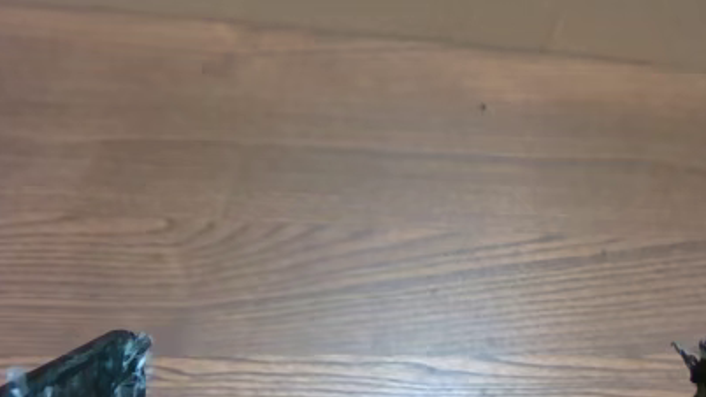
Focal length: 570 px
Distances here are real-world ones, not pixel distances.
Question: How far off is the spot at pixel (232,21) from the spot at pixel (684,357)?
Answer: I'd say 59.4 cm.

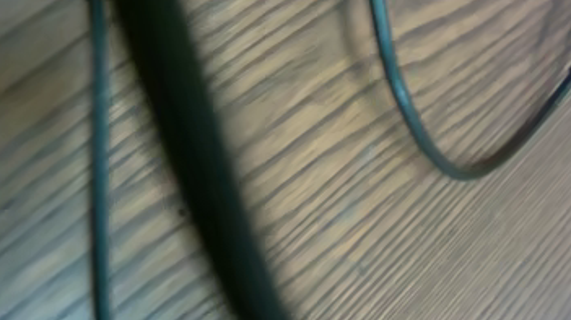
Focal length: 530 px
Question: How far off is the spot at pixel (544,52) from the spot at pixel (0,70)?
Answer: I'd say 24.4 cm.

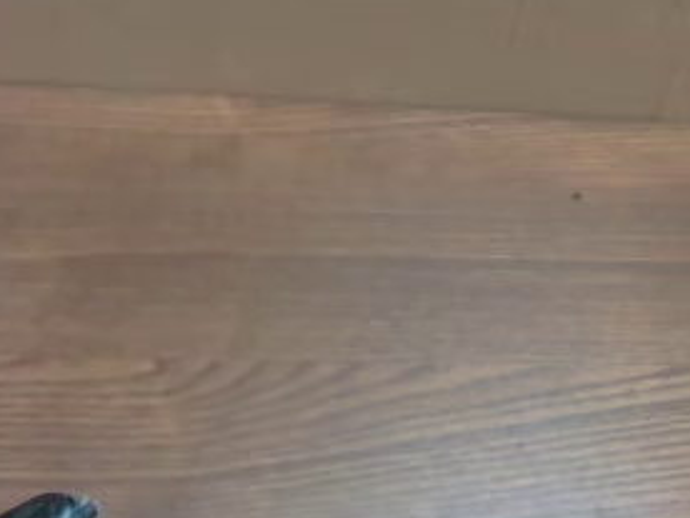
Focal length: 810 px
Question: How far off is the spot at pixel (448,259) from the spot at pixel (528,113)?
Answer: I'd say 18.4 cm.

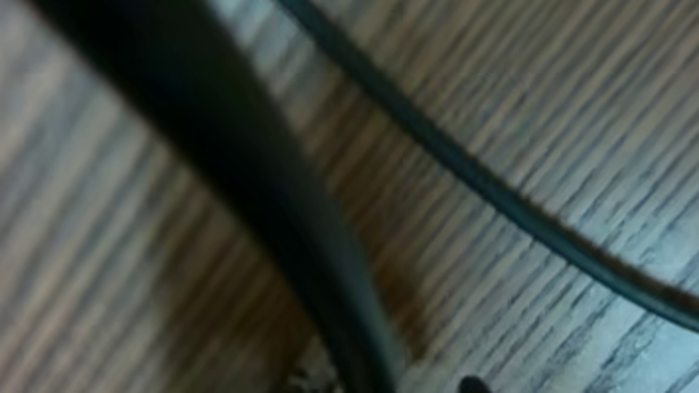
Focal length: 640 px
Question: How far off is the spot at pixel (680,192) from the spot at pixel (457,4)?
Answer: I'd say 4.9 cm.

